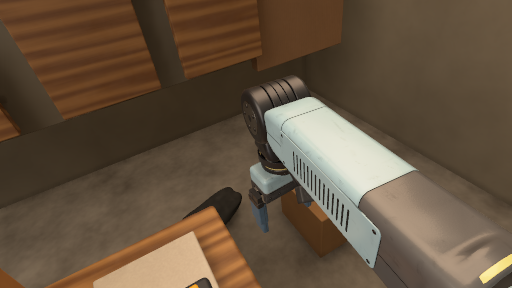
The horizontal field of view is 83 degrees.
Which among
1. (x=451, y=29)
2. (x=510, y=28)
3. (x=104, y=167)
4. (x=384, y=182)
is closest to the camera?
(x=384, y=182)

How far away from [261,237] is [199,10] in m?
1.146

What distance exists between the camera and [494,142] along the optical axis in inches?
58.36

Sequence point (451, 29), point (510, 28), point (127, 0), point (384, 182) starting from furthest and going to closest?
point (451, 29) → point (510, 28) → point (127, 0) → point (384, 182)

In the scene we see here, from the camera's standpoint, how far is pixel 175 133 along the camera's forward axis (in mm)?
2363

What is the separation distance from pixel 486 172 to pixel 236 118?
1768mm

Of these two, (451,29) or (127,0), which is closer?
(127,0)

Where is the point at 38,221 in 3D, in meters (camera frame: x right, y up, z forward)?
(-1.398, -0.498, 1.852)

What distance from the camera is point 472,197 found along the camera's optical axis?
160.5 centimetres

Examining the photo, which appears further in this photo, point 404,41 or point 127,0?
point 404,41

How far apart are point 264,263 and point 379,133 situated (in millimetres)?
1307

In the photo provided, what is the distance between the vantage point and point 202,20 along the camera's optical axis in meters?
1.028

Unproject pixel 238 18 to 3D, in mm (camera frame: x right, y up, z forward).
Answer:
(-66, 474, 1089)

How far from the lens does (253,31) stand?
1145 millimetres

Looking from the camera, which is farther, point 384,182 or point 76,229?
point 76,229

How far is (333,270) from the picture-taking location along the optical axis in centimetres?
137.6

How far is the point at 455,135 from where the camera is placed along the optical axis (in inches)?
65.12

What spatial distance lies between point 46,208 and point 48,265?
49.9 centimetres

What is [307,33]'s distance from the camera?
1358mm

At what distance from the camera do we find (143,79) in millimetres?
1029

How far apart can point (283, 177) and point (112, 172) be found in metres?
2.038

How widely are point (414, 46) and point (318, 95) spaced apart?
1.077m

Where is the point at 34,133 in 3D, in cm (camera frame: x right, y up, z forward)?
(-143.0, 6.8, 185.9)
